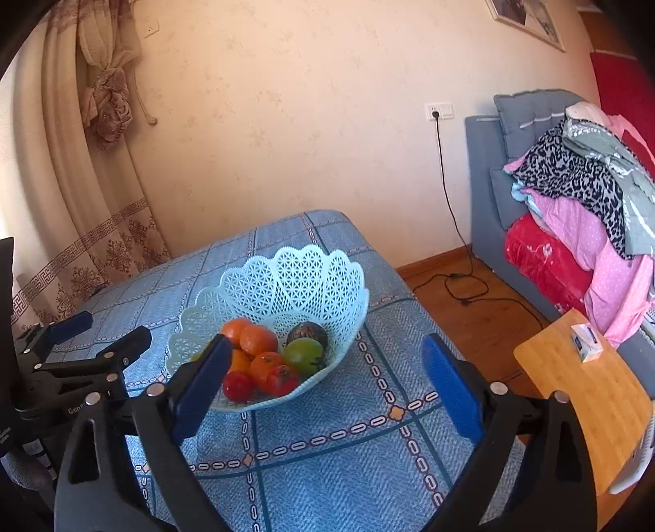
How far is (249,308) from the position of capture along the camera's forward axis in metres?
0.307

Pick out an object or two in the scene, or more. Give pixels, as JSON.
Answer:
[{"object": "small box", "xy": [586, 347]}, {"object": "black cord", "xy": [446, 196]}]

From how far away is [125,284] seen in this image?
53.5 centimetres

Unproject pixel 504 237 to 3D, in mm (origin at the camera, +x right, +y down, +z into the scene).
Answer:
(954, -160, 1077)

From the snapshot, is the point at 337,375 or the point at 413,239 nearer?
the point at 337,375

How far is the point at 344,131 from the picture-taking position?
1.028m

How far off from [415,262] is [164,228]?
1.405 m

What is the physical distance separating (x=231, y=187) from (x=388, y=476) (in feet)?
3.854

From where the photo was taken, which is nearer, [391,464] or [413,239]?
[391,464]

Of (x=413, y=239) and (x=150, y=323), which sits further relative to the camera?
(x=413, y=239)

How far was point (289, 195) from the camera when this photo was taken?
1.134 meters

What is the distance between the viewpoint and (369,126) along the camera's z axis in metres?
1.030

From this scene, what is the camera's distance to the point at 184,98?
2.678 feet

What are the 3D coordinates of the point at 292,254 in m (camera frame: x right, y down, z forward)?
(-0.040, -0.017, 0.313)

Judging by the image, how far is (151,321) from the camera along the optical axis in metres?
0.358

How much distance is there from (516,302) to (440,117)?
1.044m

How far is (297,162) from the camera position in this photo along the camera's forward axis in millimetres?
1067

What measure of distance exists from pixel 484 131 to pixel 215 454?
1.550m
